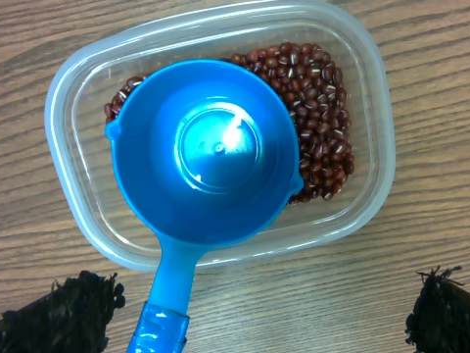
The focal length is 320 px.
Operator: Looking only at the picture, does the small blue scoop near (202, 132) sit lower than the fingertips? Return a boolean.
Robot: False
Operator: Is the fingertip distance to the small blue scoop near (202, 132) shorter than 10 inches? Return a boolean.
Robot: True
